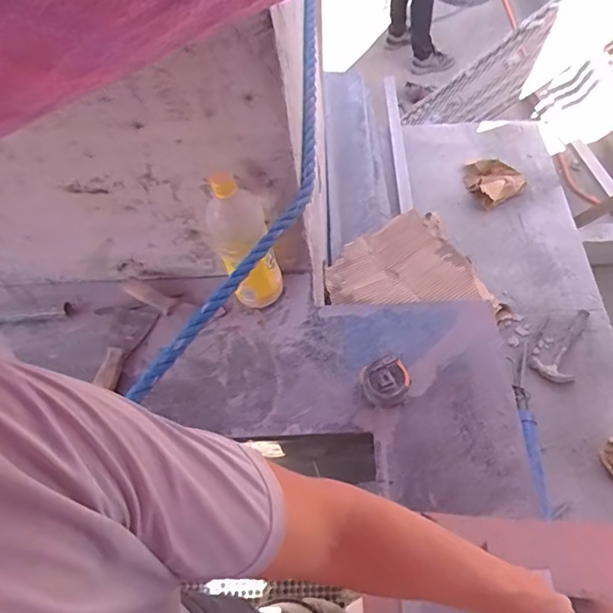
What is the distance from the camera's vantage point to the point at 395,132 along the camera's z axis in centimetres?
182.0

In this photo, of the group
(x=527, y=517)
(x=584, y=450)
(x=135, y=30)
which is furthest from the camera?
(x=584, y=450)

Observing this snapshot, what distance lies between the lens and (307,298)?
884mm

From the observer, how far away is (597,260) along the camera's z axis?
226.0cm

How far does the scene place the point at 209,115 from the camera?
2.167ft

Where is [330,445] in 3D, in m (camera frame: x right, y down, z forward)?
(0.042, 0.227, 0.797)

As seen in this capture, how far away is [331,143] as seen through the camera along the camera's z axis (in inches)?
66.48

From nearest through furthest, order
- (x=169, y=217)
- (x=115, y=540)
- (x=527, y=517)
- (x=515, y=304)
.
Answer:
(x=115, y=540) → (x=527, y=517) → (x=169, y=217) → (x=515, y=304)

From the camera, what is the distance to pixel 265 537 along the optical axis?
30.5cm

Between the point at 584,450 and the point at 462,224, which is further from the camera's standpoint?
the point at 462,224

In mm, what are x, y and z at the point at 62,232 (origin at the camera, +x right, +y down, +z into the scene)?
(-384, -116, 843)

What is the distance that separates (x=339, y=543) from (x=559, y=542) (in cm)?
42.3

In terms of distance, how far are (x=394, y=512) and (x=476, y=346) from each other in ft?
1.447

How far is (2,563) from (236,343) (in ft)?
2.182

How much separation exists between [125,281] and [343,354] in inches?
16.65

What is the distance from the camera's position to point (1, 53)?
17.4 cm

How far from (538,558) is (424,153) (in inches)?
55.65

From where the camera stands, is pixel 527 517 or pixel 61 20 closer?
pixel 61 20

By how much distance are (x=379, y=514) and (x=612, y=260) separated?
7.706ft

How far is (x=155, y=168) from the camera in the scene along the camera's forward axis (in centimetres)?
73.0

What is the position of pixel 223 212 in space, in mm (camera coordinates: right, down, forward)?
(-114, -132, 732)

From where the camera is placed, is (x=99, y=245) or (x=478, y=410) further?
(x=99, y=245)

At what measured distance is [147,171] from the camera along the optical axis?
735mm
